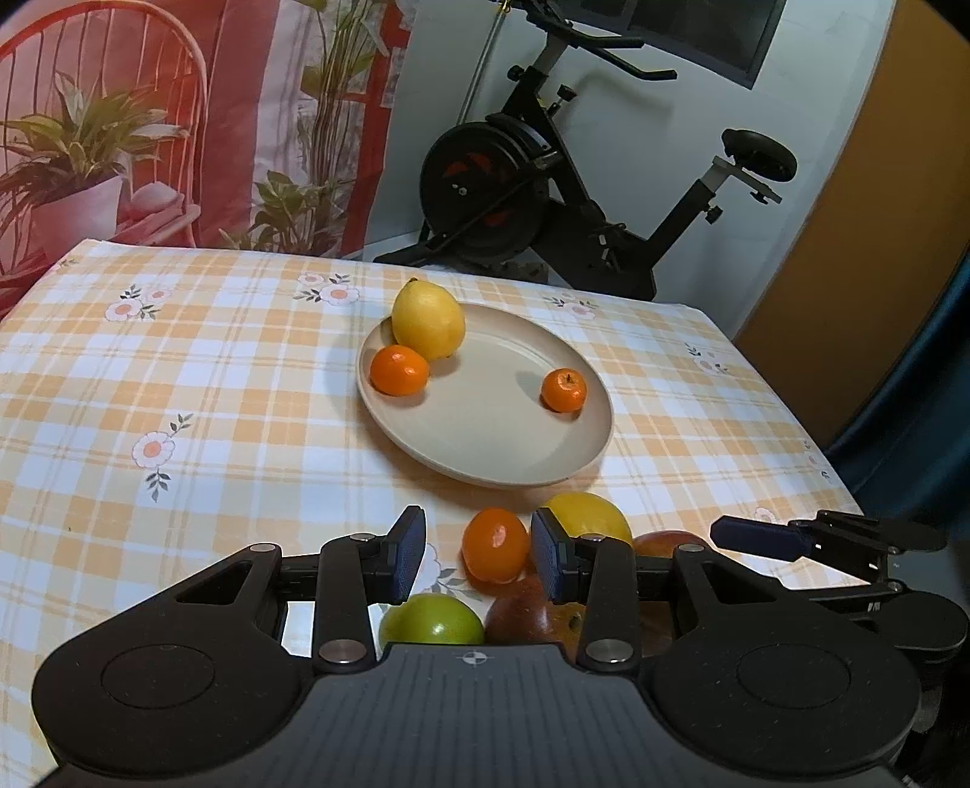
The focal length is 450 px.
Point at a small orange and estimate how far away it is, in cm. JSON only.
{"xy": [399, 373], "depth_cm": 30.5}
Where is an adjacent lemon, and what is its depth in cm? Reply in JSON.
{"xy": [425, 313], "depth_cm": 32.4}
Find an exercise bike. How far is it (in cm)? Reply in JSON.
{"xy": [490, 206], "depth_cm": 129.1}
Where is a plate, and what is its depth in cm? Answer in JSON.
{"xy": [479, 425], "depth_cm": 32.5}
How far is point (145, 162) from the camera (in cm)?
41.7
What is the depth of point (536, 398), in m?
0.361
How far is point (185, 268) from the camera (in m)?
0.377
